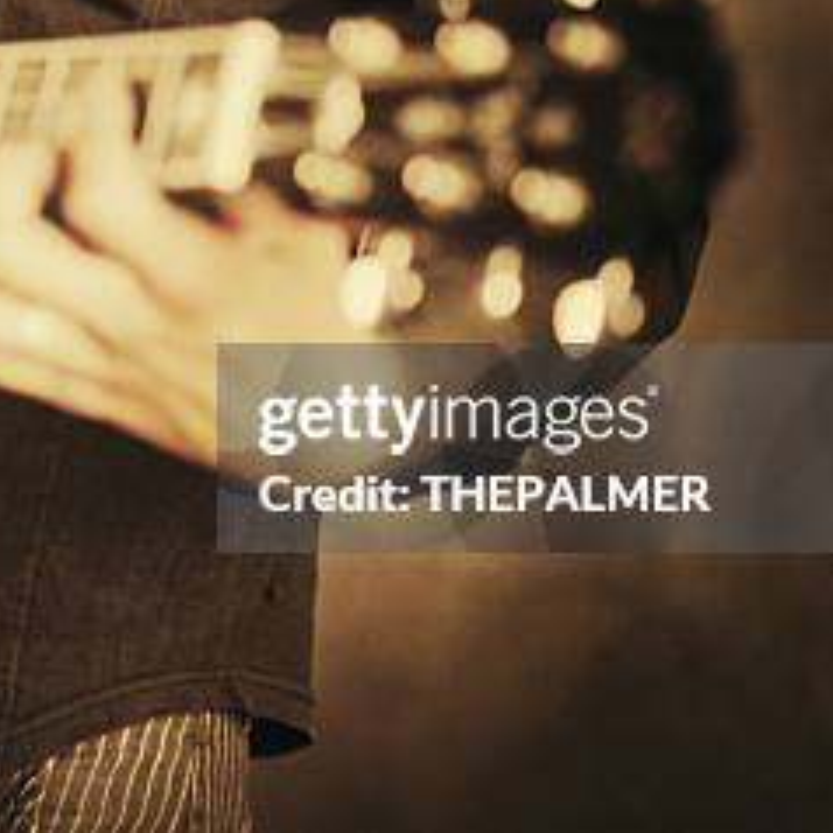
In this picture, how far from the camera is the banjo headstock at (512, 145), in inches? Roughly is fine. 36 inches
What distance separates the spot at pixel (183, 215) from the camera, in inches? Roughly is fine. 37 inches
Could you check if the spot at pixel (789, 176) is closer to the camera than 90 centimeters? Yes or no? no
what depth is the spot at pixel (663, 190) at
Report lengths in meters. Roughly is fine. 0.88 meters
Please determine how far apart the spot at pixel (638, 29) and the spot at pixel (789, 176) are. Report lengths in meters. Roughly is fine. 0.73 meters
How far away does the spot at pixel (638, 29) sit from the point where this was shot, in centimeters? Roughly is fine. 88 centimeters
